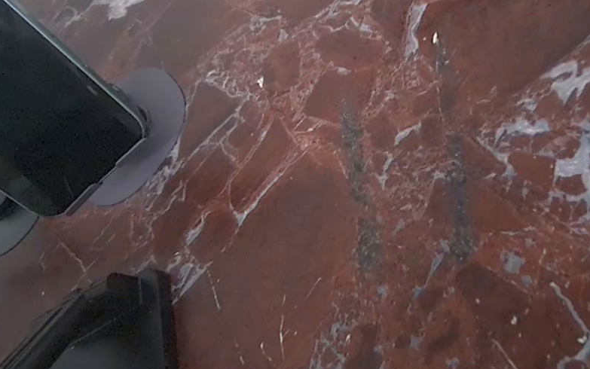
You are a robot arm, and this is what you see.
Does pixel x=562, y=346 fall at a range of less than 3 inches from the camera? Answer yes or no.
no
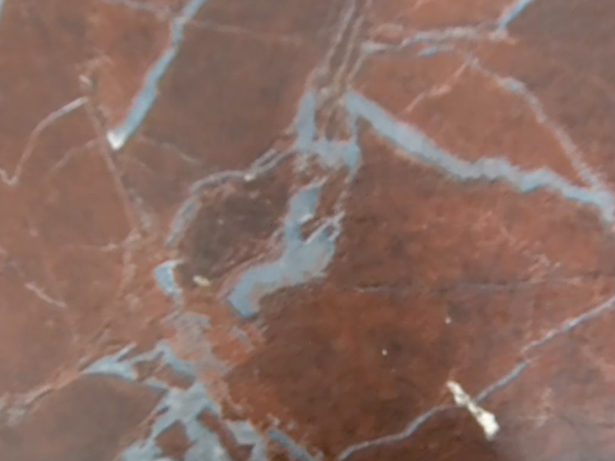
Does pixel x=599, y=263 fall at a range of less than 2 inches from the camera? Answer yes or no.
no
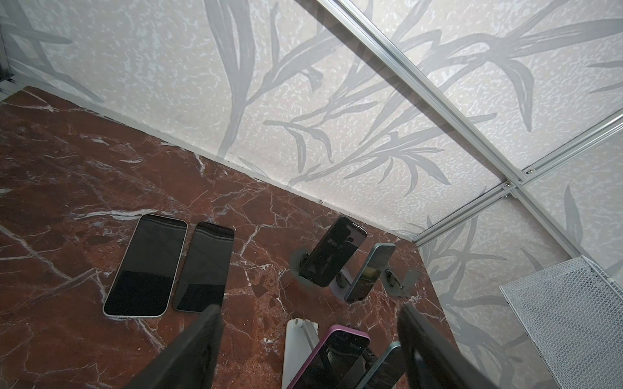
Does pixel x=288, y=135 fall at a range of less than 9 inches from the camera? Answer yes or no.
no
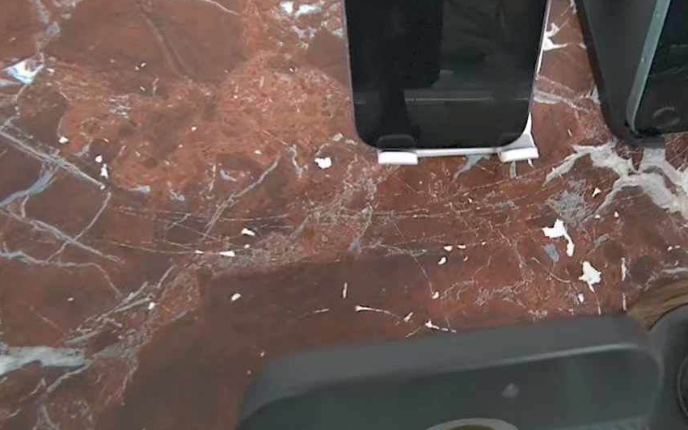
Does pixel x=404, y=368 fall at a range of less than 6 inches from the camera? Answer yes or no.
yes
